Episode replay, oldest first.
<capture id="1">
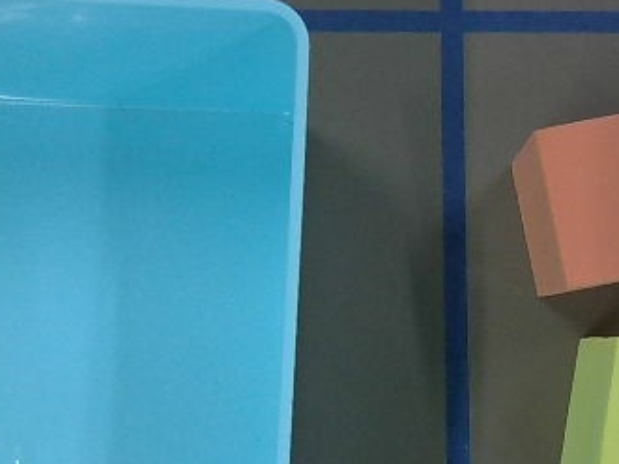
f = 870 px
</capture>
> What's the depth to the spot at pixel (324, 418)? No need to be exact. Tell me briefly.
Depth: 368 mm.
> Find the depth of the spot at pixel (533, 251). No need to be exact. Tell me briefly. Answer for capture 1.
Looks like 359 mm.
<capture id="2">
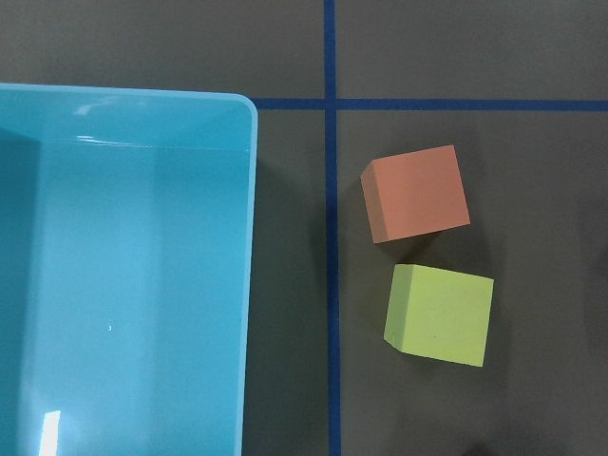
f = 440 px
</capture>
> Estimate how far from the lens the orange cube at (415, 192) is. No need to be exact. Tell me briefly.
The camera is 325 mm from the orange cube at (415, 192).
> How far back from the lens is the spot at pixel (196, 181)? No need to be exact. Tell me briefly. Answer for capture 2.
The camera is 374 mm from the spot at pixel (196, 181).
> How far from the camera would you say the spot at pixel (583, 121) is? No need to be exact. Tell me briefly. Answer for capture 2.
Estimated at 393 mm.
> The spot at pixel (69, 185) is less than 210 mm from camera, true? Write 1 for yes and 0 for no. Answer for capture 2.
0
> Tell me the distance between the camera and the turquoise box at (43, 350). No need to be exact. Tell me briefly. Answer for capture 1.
Close to 375 mm.
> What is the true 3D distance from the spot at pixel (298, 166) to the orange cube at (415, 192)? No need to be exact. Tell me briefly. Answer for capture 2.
Best guess: 107 mm.
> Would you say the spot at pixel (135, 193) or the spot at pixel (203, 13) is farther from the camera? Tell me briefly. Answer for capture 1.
The spot at pixel (135, 193), it's more distant.
